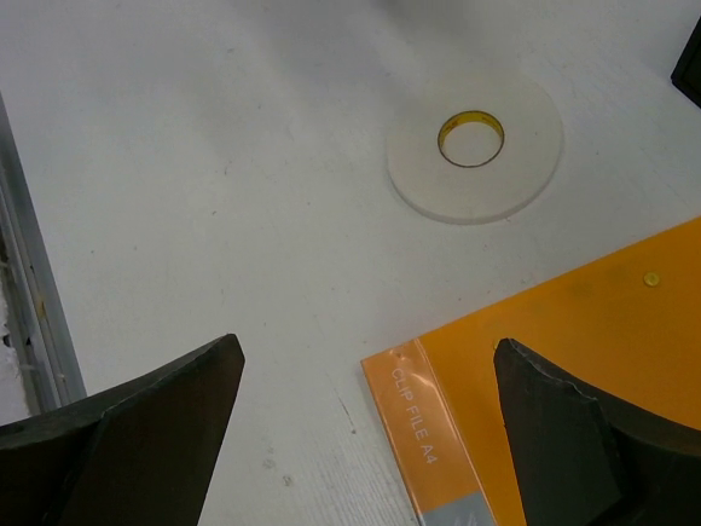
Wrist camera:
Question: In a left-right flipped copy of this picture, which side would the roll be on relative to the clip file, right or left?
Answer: right

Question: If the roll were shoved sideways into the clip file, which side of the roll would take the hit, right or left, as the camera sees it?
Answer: right

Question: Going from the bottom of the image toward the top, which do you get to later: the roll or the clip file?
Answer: the roll

